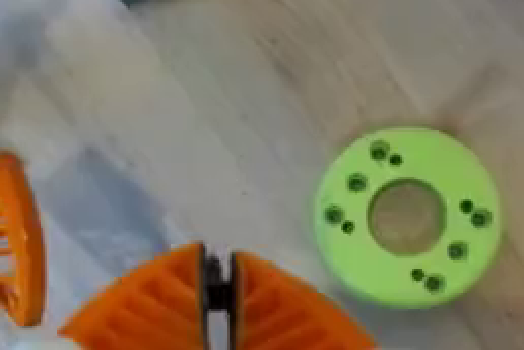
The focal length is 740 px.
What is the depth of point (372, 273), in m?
0.362
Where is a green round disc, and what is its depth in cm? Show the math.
Position in the image: (399, 153)
Opposite edges: (343, 152), (473, 283)
Apparent size = √((473 − 343)² + (283 − 152)²) = 185 px
Actual size ≈ 8.9 cm
Distance from the camera = focal length × actual size ÷ apparent size = 740 × 8.9 ÷ 185 = 35.6 cm
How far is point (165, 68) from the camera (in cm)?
40.4
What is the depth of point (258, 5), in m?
0.396
